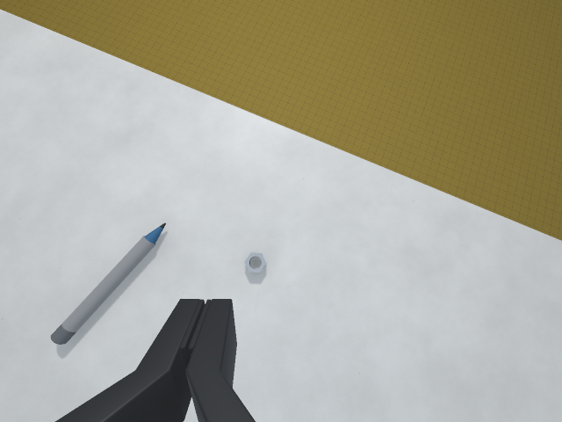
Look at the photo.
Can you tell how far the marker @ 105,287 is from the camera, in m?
0.235 m
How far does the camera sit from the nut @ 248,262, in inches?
9.9 in
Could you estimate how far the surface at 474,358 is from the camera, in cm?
24.9 cm
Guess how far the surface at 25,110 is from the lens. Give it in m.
0.287 m
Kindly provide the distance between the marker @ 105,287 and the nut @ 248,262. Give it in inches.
5.4 in
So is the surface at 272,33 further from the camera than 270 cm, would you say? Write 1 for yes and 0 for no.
0
